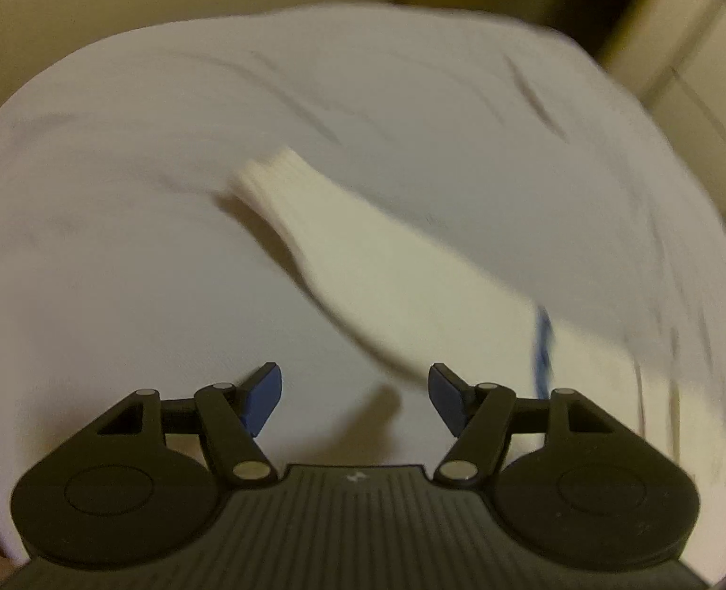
The front-to-back separation from the point at column 394, row 377 back to the point at column 392, row 169 is 58mm.
Of the point at column 464, row 348 and the point at column 138, row 233, the one sitting further away is the point at column 464, row 348.
From the lens, the point at column 482, row 275 is about 226mm away.
As the crow flies, the point at column 189, row 31 to the point at column 449, row 406 is 356mm.
The camera is separated from the point at column 189, row 31 by 232mm.
The Euclidean distance from the point at column 482, row 275 to the point at column 138, row 233 measures 210mm.
